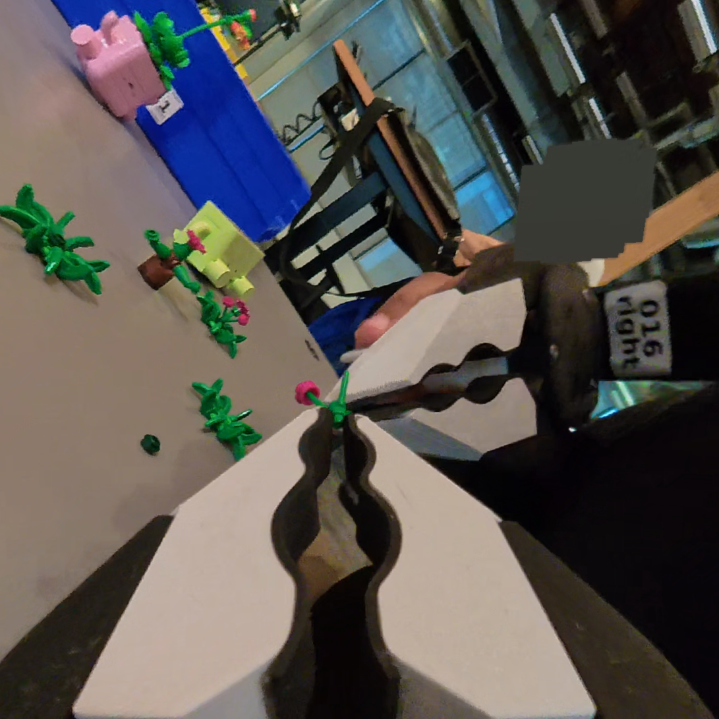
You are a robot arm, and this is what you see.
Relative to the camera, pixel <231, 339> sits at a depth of 37.5 cm.
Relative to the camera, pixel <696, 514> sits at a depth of 28.0 cm.
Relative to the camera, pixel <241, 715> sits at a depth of 5.9 cm.
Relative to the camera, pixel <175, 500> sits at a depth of 20.0 cm.
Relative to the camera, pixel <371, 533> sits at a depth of 10.5 cm.
